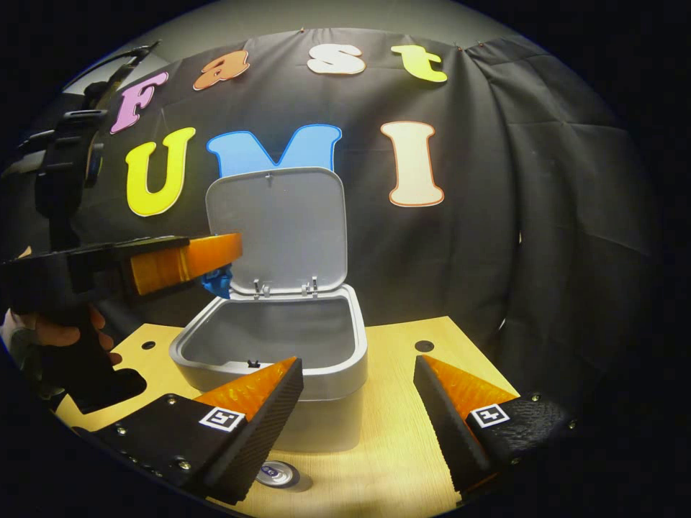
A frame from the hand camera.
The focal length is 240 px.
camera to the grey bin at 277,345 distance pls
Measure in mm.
Depth: 351 millimeters.
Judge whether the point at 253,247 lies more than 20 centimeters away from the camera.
Yes
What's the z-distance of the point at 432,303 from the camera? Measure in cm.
About 68.6 centimeters from the camera.
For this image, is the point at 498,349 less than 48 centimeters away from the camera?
No
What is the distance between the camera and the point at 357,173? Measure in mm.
Close to 563 millimeters.
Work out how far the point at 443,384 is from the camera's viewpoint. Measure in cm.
The camera is 9.4 centimeters from the point at 443,384.
